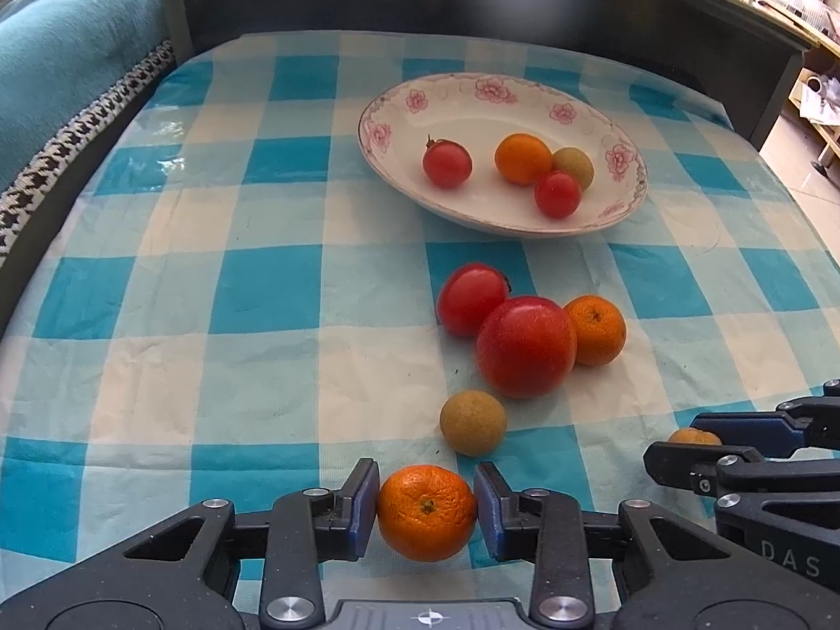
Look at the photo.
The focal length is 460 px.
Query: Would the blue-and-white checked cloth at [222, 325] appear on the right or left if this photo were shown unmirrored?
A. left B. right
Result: A
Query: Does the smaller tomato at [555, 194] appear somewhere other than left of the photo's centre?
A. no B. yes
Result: B
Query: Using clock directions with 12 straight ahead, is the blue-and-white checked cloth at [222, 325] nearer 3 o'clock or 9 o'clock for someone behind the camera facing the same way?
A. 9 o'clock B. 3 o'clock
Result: A
